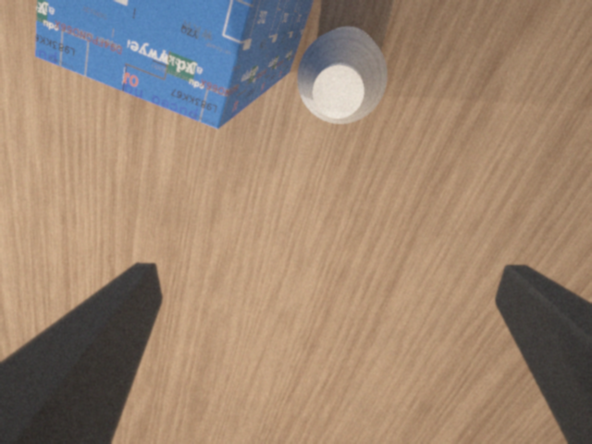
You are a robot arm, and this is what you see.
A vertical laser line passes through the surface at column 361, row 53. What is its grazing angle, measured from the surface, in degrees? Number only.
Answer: 26
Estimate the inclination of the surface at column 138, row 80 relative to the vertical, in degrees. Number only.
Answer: 90
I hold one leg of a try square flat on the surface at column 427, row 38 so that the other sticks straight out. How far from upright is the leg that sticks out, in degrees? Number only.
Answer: 0
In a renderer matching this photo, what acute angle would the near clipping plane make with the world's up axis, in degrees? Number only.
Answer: 62
